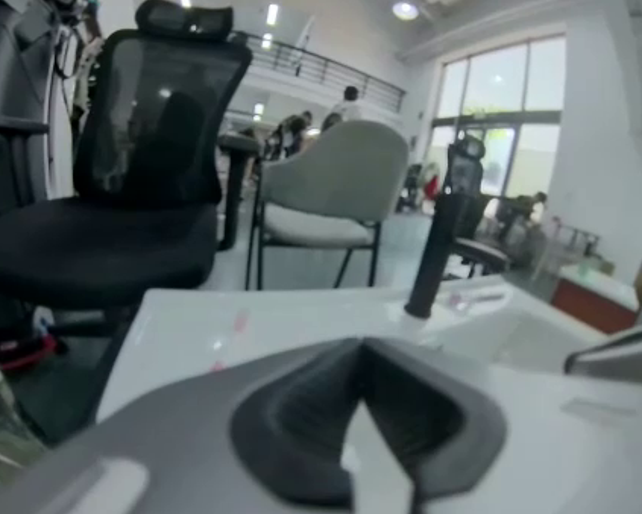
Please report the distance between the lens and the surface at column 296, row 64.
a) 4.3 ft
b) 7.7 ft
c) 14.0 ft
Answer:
c) 14.0 ft
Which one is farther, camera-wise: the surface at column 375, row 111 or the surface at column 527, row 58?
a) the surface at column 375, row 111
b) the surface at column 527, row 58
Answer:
a) the surface at column 375, row 111
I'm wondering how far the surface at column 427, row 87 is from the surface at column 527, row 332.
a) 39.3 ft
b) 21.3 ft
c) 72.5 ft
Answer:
b) 21.3 ft
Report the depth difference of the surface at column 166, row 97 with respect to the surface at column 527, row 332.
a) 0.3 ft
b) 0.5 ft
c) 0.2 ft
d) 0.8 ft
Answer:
d) 0.8 ft
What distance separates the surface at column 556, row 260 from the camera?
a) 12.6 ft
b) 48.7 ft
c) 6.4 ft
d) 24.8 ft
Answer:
c) 6.4 ft
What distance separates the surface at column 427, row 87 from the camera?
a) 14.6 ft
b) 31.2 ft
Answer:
a) 14.6 ft
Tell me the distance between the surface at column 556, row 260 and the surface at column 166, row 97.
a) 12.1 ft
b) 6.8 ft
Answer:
a) 12.1 ft
